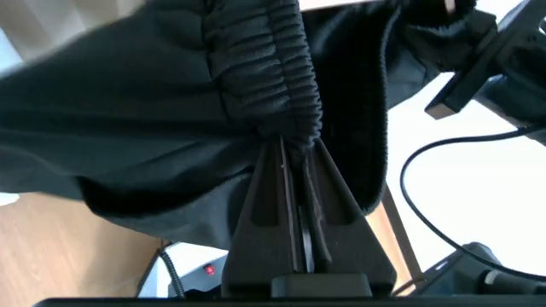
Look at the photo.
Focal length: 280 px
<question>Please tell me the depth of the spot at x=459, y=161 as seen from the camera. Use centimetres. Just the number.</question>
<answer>114.1</answer>
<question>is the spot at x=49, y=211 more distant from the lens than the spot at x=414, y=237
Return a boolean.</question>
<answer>false</answer>
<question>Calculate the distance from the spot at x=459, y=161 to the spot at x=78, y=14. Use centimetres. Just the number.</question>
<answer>148.1</answer>
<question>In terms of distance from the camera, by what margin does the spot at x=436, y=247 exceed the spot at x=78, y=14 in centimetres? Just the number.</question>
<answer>49.8</answer>
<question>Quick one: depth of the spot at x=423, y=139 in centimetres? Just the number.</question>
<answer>125.2</answer>
